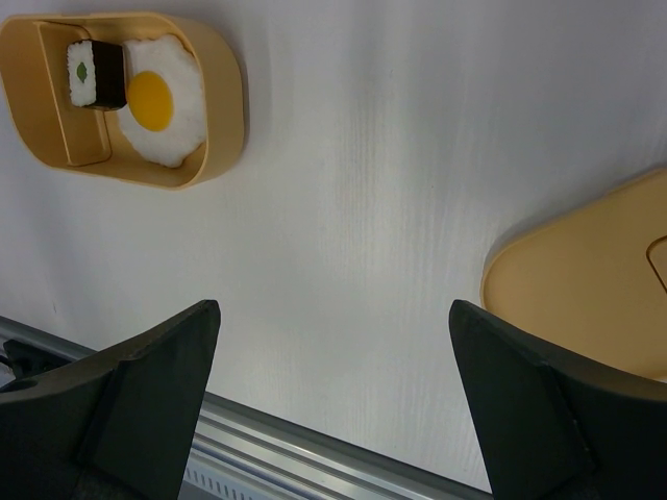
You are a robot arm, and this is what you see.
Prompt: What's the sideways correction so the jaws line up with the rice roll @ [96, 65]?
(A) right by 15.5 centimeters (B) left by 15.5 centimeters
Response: B

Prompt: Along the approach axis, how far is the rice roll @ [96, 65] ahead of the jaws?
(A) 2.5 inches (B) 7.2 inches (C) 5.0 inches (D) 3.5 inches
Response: B

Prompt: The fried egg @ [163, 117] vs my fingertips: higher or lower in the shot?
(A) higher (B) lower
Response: A

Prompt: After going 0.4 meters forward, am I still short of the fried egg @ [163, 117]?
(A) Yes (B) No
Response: B

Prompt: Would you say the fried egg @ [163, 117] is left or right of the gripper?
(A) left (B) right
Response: A

